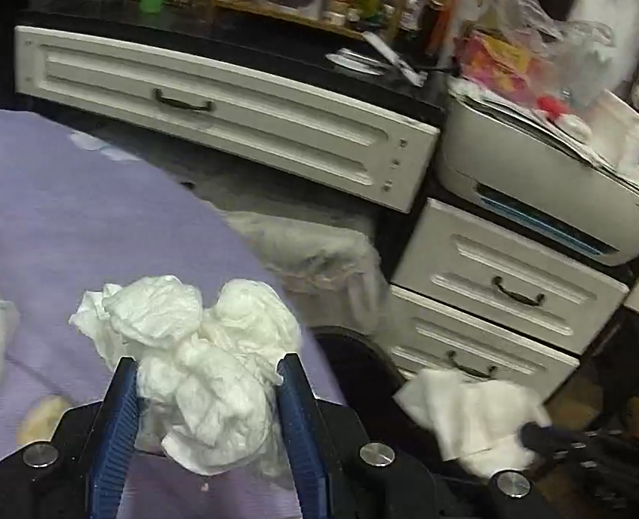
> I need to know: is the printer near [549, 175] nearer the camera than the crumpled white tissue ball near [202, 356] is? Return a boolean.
False
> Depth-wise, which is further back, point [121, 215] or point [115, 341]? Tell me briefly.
The farther one is point [121, 215].
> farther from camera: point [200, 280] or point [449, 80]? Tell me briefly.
That's point [449, 80].
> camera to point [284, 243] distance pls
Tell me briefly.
Its depth is about 0.772 m.
